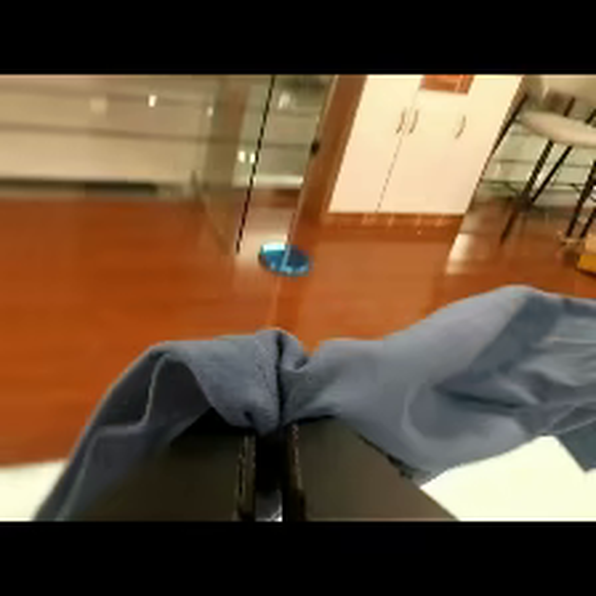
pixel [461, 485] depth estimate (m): 0.92
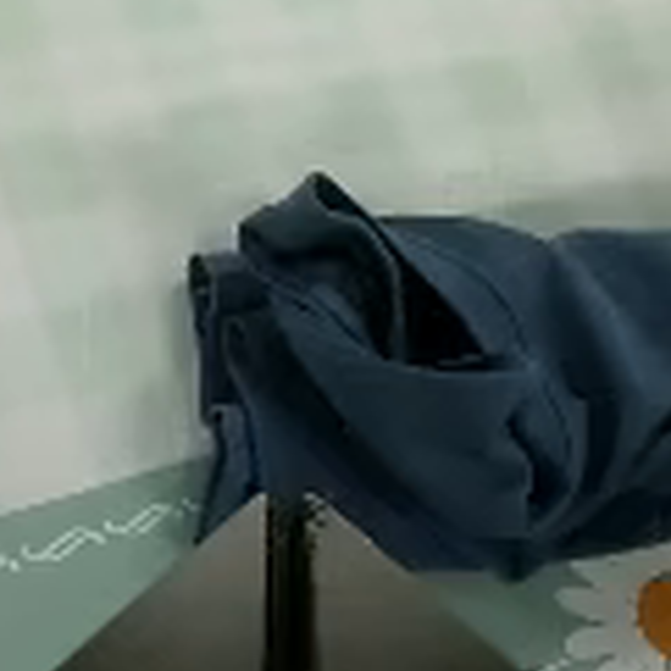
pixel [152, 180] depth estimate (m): 0.57
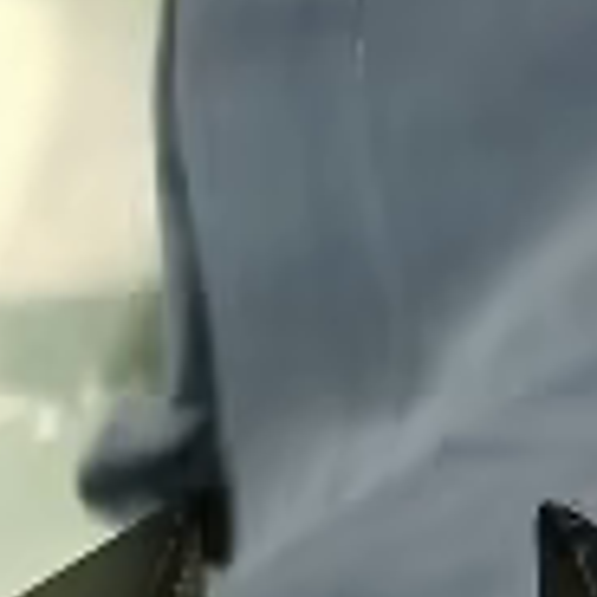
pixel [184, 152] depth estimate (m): 0.19
